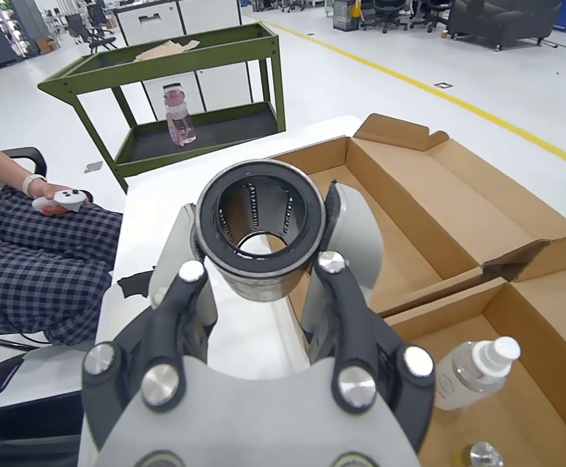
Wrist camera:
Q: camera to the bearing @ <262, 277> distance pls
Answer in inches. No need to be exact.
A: 4 inches
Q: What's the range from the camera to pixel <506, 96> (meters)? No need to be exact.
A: 1.86 meters
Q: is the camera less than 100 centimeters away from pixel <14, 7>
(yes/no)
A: no
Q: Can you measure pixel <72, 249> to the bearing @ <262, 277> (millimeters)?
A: 722 millimeters
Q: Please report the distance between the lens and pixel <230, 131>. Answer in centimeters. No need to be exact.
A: 105 centimeters
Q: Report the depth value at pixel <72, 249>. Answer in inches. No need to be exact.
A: 24 inches
